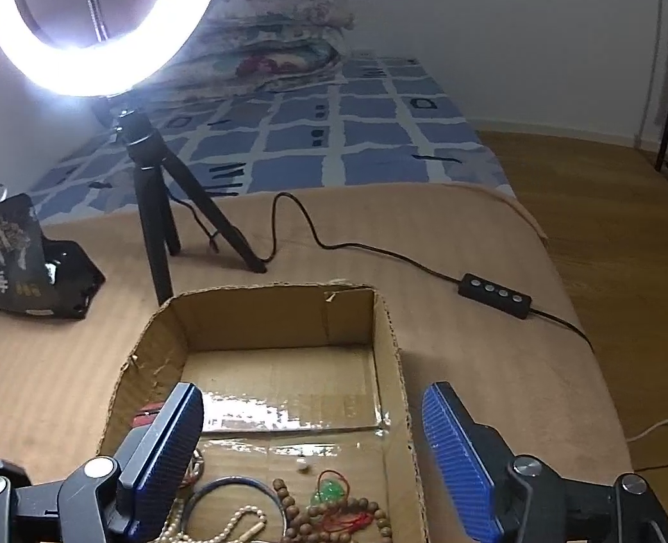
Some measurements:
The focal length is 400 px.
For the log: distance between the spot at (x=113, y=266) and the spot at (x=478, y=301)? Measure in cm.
Approx. 40.5 cm.

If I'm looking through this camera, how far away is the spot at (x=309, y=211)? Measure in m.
Approx. 0.471 m.

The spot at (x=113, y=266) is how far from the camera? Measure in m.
Approx. 0.423 m.

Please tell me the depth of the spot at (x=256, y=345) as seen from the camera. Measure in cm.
Approx. 30.6 cm.

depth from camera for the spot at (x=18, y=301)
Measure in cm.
Approx. 34.6 cm.

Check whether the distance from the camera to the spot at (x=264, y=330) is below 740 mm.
Yes.

